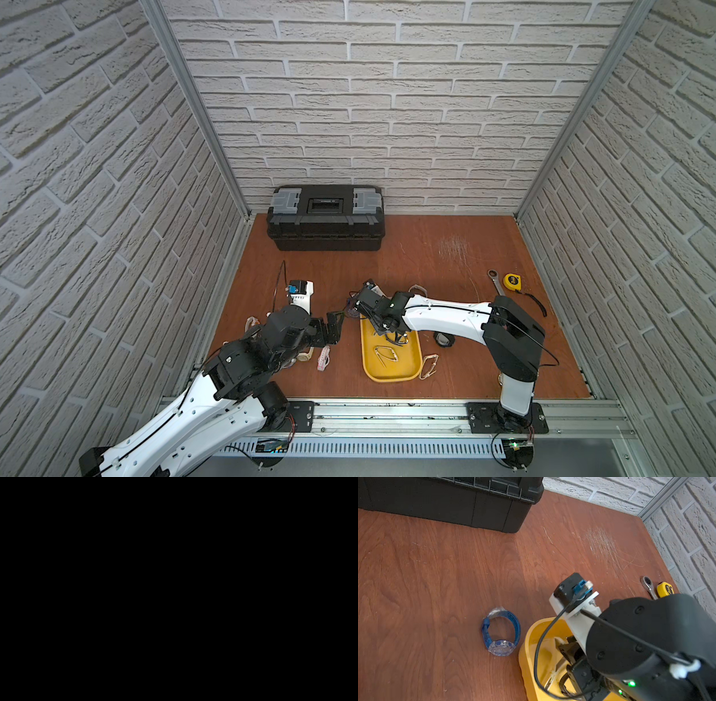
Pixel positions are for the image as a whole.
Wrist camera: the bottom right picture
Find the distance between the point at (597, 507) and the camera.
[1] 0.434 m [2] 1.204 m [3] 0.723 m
3
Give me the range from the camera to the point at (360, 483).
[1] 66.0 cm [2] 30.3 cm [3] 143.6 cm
2
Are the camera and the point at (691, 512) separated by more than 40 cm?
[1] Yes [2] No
1
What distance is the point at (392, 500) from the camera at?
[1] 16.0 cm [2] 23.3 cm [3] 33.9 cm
3
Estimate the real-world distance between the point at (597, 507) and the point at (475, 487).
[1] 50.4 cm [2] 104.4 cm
1
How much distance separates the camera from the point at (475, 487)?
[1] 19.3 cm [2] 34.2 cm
2
